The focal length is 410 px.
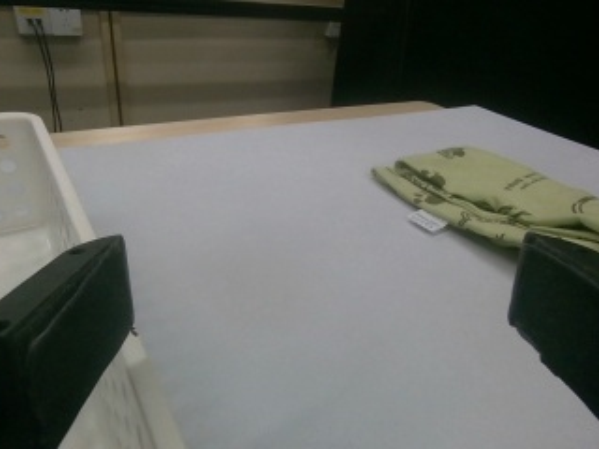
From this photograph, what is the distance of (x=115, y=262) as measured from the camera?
0.082 m

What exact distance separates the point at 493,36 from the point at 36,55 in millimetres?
1262

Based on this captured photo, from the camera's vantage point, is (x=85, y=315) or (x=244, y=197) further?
(x=244, y=197)

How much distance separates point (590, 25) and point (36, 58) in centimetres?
140.7

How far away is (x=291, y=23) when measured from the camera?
1568mm

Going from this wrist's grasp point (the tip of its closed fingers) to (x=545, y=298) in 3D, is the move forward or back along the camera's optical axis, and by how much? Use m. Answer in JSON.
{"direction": "back", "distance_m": 0.033}

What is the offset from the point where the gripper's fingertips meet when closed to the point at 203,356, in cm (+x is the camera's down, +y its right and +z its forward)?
(5.8, -5.2, 8.5)

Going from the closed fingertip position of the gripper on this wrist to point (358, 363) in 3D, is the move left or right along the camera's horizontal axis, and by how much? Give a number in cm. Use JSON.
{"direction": "right", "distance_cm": 2.6}

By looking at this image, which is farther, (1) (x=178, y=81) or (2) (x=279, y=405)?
(1) (x=178, y=81)

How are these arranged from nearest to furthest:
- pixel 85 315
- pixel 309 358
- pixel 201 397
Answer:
pixel 85 315 → pixel 201 397 → pixel 309 358

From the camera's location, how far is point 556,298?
0.078 meters

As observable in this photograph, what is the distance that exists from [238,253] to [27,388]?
0.216 metres

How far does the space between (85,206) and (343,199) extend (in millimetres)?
206

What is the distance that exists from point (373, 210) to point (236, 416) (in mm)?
213

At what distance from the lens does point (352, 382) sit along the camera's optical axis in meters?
0.199

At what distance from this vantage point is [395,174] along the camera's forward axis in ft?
1.287

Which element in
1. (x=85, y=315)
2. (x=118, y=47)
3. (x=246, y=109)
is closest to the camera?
(x=85, y=315)

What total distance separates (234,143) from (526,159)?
343mm

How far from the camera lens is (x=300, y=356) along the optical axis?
0.682 feet

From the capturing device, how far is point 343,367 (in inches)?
8.11

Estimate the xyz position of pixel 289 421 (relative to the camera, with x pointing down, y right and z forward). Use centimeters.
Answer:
(8.7, -0.5, 17.8)

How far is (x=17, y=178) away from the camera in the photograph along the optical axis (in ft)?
0.777

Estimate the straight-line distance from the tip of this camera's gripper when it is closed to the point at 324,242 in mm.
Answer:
182

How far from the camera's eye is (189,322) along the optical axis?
0.216m

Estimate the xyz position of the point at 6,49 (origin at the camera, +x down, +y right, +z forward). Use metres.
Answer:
(-0.506, -0.847, 1.123)

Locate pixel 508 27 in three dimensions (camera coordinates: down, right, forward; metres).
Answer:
(-0.450, 0.474, 0.944)

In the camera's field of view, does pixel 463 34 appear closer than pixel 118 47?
Yes
